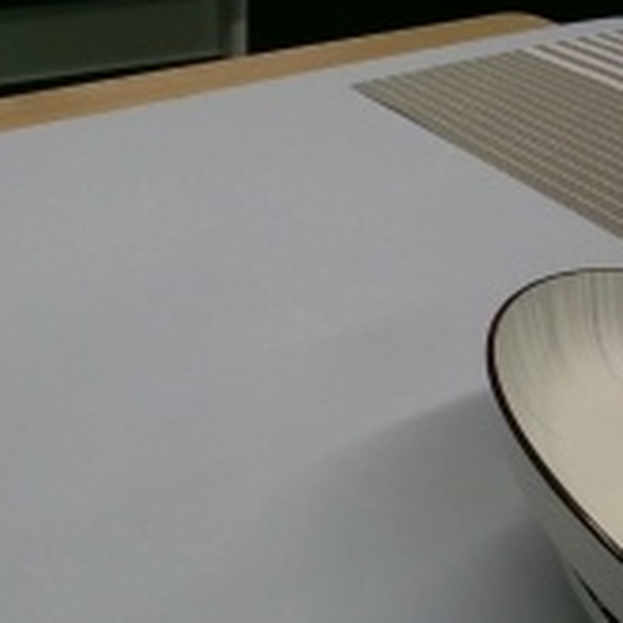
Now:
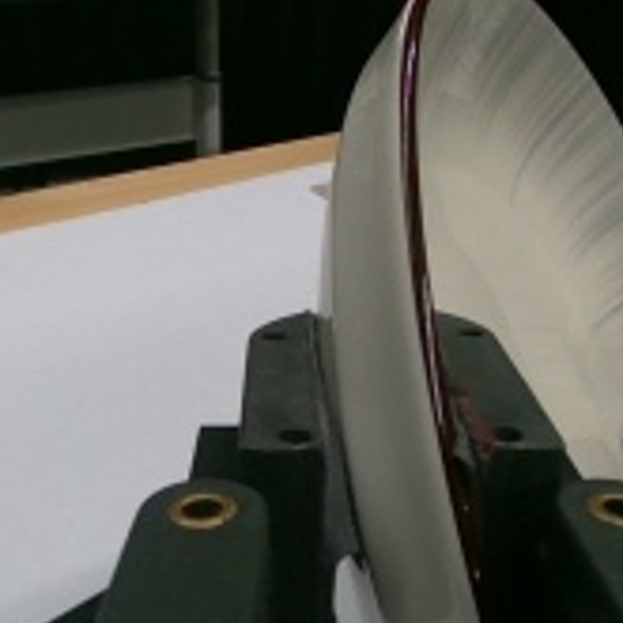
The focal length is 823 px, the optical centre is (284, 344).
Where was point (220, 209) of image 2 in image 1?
[255, 105]
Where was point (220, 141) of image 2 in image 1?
[246, 57]
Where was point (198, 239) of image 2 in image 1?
[233, 135]
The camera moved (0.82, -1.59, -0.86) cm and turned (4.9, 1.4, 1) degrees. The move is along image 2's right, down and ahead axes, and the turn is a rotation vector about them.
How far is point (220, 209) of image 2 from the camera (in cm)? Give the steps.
Same point in image 1: (255, 105)
Lens distortion: small
Corrected for the turn = (255, 105) rotated by (-4.9, -1.4, -1) degrees = (232, 180)
Shift in y = 180 - 209 = -29 px
Pixels from centre = 180 - 344 = -164 px
Depth = (focal length * move down - pixels from centre * move ahead) / shift = (823 * (-1.59) - (-164) * (-0.86)) / (-29) = (-1308.57 - 141.04) / (-29) = -1449.61 / (-29) = 50.0 cm
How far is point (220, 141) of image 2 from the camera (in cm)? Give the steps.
Same point in image 1: (246, 57)
Lens distortion: small
Corrected for the turn = (246, 57) rotated by (-4.9, -1.4, -1) degrees = (223, 134)
Shift in y = 134 - 141 = -7 px, too small to triangulate
Depth by eye: about 197.5 cm
